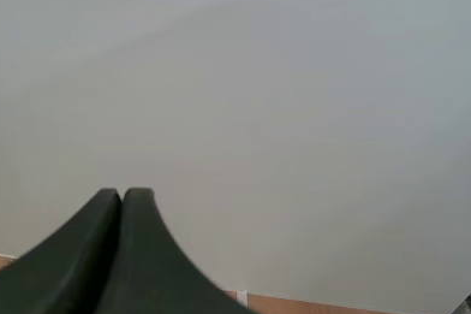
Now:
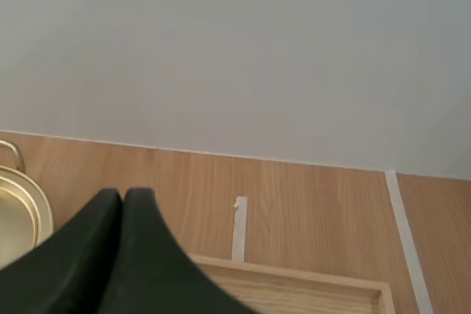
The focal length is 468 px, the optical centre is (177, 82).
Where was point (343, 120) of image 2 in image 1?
[199, 247]
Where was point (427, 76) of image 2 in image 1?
[275, 217]
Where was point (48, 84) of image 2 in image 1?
out of view
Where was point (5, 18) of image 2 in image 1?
out of view
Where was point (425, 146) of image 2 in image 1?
[273, 272]
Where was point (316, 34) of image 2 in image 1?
[176, 175]
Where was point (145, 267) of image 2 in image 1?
on the gripper
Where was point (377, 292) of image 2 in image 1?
out of view
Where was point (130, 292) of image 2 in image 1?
on the gripper
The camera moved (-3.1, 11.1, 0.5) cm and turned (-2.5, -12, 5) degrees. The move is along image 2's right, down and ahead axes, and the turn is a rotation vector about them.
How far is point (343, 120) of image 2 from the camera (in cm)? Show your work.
In image 1: (199, 247)
Lens distortion: small
With the camera's turn undone = (199, 247) rotated by (2.5, 12, -5) degrees = (313, 223)
Parallax in y = 223 - 120 = 103 px
Pixels from centre = 223 - 82 = 141 px
Depth = (focal length × move down - pixels from centre × move ahead) / parallax = (468 × 11.1 - 141 × 0.5) / 103 = (5194.8 - 70.5) / 103 = 5124.3 / 103 = 49.8 cm
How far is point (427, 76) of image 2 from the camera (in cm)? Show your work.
In image 1: (275, 217)
Lens distortion: small
With the camera's turn undone = (275, 217) rotated by (2.5, 12, -5) degrees = (393, 190)
Parallax in y = 190 - 76 = 114 px
Pixels from centre = 190 - 82 = 108 px
Depth = (focal length × move down - pixels from centre × move ahead) / parallax = (468 × 11.1 - 108 × 0.5) / 114 = (5194.8 - 54) / 114 = 5140.8 / 114 = 45.1 cm
